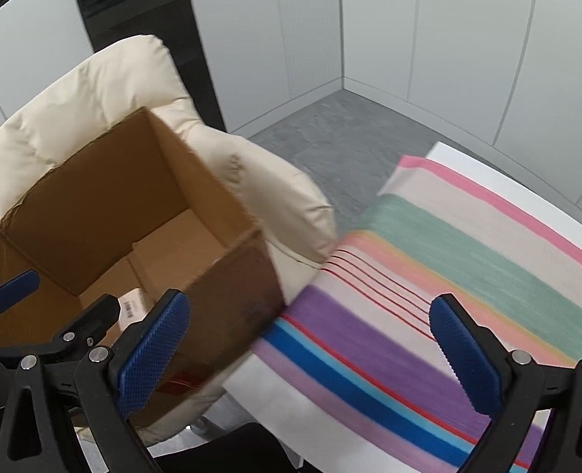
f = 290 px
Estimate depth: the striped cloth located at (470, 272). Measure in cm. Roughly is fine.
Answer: It's about 33 centimetres away.
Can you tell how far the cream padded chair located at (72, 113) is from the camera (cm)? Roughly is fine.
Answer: Roughly 40 centimetres from the viewpoint.
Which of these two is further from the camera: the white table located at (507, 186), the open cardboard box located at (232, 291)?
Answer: The white table, I'd say.
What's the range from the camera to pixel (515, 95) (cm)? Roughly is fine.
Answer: Its depth is about 73 centimetres.
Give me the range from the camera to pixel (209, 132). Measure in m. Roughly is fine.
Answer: Its depth is about 0.46 metres.
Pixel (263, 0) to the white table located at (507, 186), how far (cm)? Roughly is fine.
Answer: Close to 108 centimetres.
